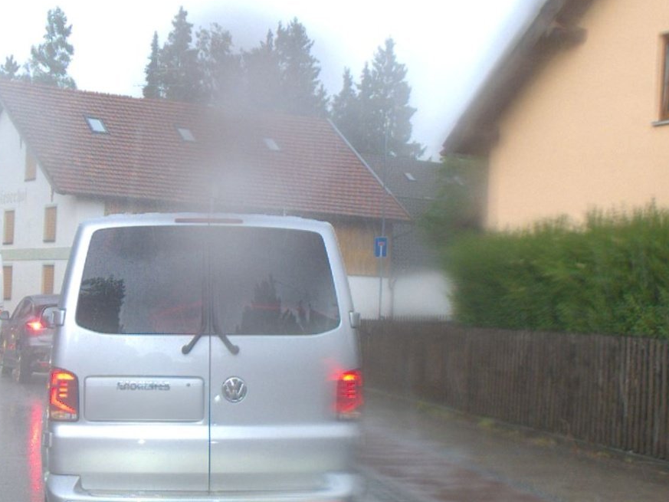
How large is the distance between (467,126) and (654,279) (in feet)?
31.2

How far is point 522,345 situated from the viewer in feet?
45.9

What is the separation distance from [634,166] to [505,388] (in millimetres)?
5481

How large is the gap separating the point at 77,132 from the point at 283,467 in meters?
41.6

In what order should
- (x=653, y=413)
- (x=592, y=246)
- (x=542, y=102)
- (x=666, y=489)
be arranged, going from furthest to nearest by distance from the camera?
1. (x=542, y=102)
2. (x=592, y=246)
3. (x=653, y=413)
4. (x=666, y=489)

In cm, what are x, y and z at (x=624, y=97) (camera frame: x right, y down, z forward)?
(423, -214, 1877)

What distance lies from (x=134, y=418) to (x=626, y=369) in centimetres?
642

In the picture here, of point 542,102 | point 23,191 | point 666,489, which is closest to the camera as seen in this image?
point 666,489

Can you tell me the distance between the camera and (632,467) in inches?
437

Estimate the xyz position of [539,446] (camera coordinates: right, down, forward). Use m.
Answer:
(2.08, 1.91, 12.84)

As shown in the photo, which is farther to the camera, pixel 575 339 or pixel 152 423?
pixel 575 339

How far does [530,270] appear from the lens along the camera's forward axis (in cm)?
1413

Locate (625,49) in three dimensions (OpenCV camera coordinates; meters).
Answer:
(4.25, -2.81, 18.83)

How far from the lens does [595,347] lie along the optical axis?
1232 cm

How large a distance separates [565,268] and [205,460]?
23.5 ft

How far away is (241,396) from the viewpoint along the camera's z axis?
6.53 meters

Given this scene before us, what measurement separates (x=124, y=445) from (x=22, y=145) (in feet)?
140

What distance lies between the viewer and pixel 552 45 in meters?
20.0

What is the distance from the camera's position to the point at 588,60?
19434 millimetres

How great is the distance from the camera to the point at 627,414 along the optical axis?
38.3ft

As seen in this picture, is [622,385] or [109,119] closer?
[622,385]

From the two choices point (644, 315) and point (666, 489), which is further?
point (644, 315)

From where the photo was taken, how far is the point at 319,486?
21.5 feet
